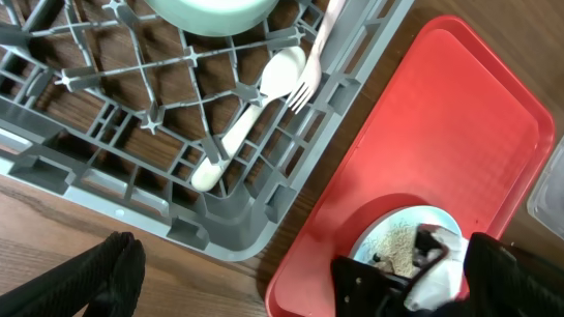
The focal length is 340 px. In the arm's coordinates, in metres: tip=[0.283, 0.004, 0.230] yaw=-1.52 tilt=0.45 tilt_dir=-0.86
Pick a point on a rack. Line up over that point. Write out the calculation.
Rack: pixel (96, 151)
Going straight down, the gripper lands at: (212, 122)
Gap right in the image ~ -0.097 m
Gap up in the image ~ -0.020 m
Image right, in the arm's axes = (cos(yaw), sin(yaw)) = (cos(-1.52), sin(-1.52)) = (0.051, -0.999)
Image up, in the arm's axes = (-sin(yaw), cos(yaw)) = (0.999, 0.051)
Move = gap right * image right + gap up * image up = -0.097 * (0.051, -0.999) + (-0.020) * (0.999, 0.051) = (-0.025, 0.096) m
Target = tip + move = (0.283, 0.004) + (-0.025, 0.096) = (0.258, 0.100) m
Length of the move = sqrt((-0.025)**2 + 0.096**2) = 0.099 m
Already lined up (within 0.02 m)? 0.099 >= 0.02, so no
